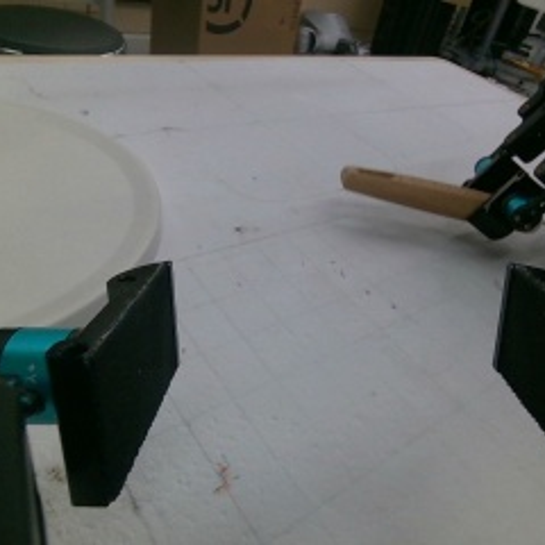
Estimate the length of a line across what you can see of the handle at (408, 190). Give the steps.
Actual size ≈ 8.1 cm
Endpoints: (341, 173), (475, 207)
Size in the image = √((475 − 341)² + (207 − 173)²) = 138 px
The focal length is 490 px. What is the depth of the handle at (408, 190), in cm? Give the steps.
Depth = focal length × actual size / size in the image = 490 × 8.1 / 138 = 28.8 cm
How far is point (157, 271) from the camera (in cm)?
9.5
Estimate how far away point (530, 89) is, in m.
3.248
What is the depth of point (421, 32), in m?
2.867
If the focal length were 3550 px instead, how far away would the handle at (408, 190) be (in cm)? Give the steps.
Depth = focal length × actual size / size in the image = 3550 × 8.1 / 138 = 208.4 cm
